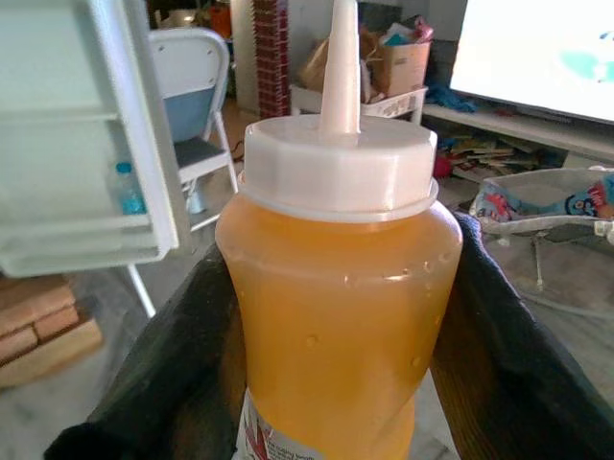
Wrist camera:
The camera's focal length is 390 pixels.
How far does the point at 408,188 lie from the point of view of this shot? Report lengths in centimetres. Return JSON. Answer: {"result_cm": 6.3}
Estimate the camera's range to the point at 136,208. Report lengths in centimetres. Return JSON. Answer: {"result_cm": 82.7}
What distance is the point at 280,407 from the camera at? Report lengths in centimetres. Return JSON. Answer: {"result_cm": 8.1}
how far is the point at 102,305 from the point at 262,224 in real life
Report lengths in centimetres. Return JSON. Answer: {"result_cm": 124.4}
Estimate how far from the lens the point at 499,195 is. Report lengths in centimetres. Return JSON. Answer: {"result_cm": 131.0}
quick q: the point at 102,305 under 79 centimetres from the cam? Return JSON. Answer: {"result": false}
